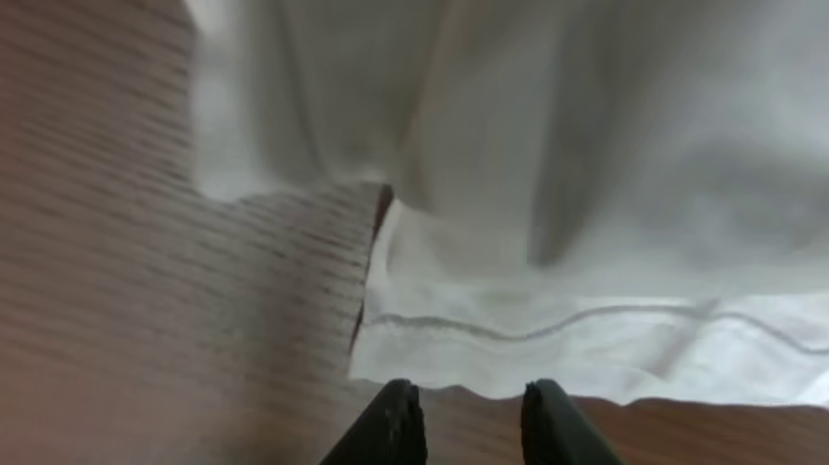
The garment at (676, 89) appears at a camera distance of 0.127 m.
Relative to the gripper, the garment is on the right.
To face the garment head-on, the arm should shift in its camera frame up.
